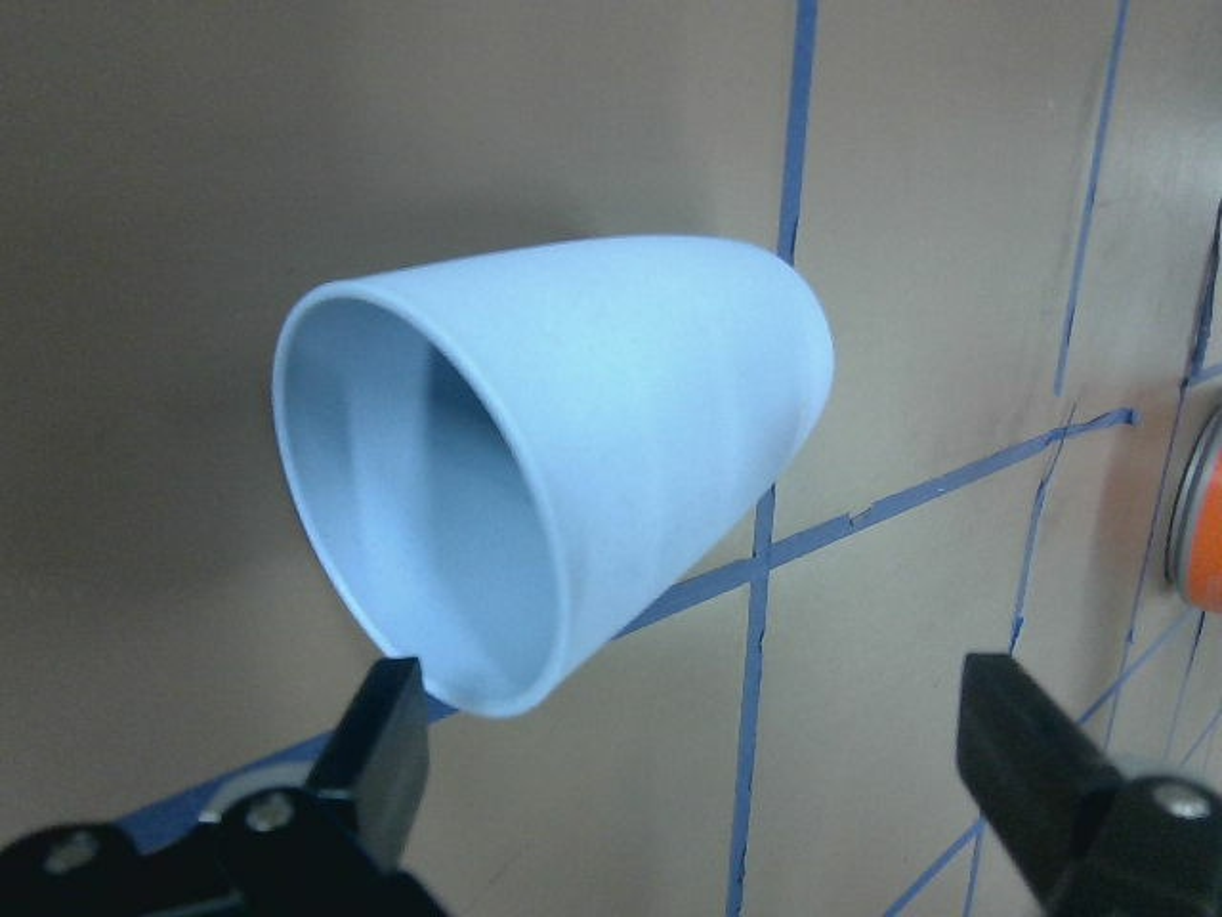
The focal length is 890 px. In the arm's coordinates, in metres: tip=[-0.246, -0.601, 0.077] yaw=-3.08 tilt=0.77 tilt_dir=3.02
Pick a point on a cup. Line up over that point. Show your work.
Cup: pixel (524, 434)
Going straight down, the gripper lands at: (524, 580)
Gap right in the picture ≈ -0.028 m
Gap up in the picture ≈ 0.049 m
Picture right, in the arm's axes = (cos(yaw), sin(yaw)) = (cos(-3.08), sin(-3.08)) = (-0.998, -0.062)
Picture up, in the arm's axes = (-sin(yaw), cos(yaw)) = (0.062, -0.998)
Move = gap right × picture right + gap up × picture up = -0.028 × (-0.998, -0.062) + 0.049 × (0.062, -0.998) = (0.031, -0.047) m
Goal = tip + move = (-0.246, -0.601) + (0.031, -0.047) = (-0.215, -0.648) m
Distance to move = √(0.031² + (-0.047)²) = 0.056 m
Lined up before the move (within 0.02 m)? 0.056 ≥ 0.02, so no
